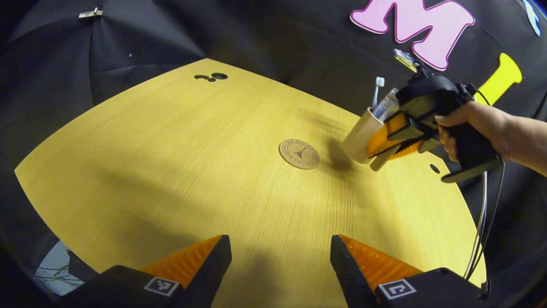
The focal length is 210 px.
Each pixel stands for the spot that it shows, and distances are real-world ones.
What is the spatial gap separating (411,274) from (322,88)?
0.687m

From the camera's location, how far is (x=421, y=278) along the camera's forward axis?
0.064m

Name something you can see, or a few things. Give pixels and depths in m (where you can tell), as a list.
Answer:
- toothbrush [378, 84]
- pale cup [359, 134]: 0.394 m
- wooden desktop [208, 182]: 0.298 m
- round brown coaster [298, 154]: 0.426 m

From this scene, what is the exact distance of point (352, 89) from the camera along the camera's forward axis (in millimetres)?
635

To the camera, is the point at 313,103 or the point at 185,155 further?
the point at 313,103

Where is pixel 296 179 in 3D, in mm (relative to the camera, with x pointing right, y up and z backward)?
(41, -53, -367)

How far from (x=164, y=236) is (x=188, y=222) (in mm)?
40

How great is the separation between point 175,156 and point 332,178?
11.77 inches

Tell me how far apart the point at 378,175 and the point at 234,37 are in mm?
660

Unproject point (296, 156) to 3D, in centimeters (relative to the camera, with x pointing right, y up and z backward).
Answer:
(4.6, -0.6, -41.8)

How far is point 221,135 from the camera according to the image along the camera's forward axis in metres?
0.392

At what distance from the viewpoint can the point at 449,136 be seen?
229 mm

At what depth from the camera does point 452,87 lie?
0.193 meters

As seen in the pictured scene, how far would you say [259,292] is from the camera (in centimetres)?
18.9

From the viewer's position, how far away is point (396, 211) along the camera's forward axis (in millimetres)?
366

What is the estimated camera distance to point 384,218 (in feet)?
1.131

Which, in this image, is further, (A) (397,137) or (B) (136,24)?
(B) (136,24)

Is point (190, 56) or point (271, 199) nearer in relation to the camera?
point (271, 199)
